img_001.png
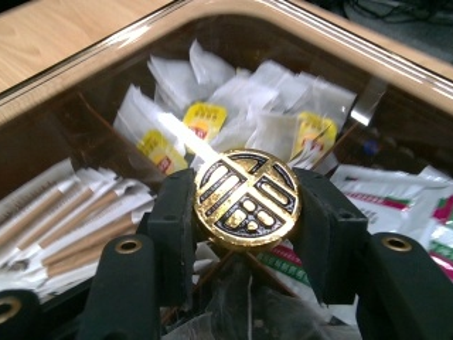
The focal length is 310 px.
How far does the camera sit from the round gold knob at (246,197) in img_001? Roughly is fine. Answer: That's 9 cm.
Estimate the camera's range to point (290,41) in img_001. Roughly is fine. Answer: The depth is 21 cm.
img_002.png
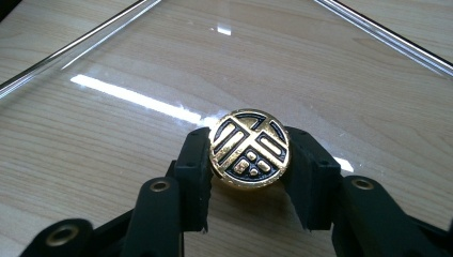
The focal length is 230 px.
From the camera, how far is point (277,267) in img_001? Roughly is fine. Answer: 13 cm.
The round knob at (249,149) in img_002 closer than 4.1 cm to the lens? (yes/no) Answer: no
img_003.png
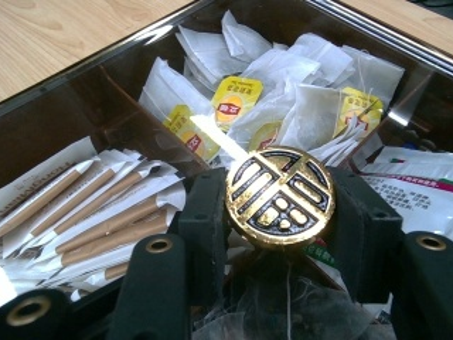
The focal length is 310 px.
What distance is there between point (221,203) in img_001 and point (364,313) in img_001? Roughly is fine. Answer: roughly 4 cm
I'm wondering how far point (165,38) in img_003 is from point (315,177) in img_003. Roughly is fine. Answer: Looks like 13 cm.
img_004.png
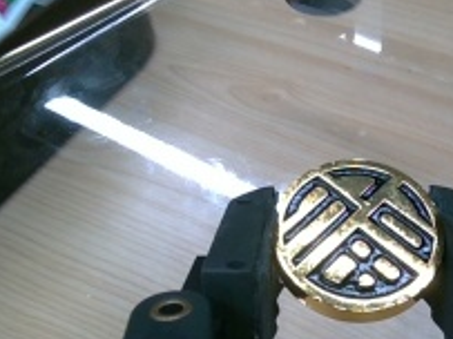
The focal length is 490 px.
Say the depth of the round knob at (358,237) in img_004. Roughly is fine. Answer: Looks like 9 cm.
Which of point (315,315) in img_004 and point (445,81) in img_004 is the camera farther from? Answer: Point (445,81) in img_004 is the more distant one.
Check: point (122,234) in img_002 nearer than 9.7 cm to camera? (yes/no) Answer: yes
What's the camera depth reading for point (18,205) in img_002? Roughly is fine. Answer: That's 11 cm.
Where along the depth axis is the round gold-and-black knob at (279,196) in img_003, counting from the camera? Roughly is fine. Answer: Estimated at 9 cm.
